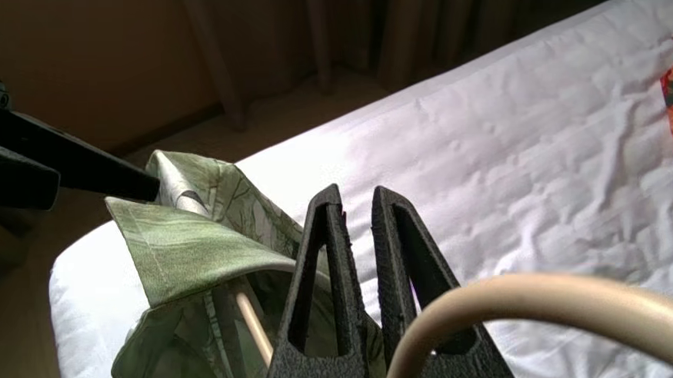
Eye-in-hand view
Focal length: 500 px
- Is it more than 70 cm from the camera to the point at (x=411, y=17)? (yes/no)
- Yes
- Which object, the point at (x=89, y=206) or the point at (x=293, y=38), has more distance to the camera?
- My answer is the point at (x=293, y=38).
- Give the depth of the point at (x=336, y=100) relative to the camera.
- 190 cm from the camera.
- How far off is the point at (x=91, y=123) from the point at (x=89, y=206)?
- About 27 cm apart.
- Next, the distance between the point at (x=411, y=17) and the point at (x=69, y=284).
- Somewhere around 128 cm.
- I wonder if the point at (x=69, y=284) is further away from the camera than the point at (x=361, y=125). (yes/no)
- No
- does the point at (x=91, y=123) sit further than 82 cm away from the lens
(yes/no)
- Yes
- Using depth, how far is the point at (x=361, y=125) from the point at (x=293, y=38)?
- They're about 112 cm apart.
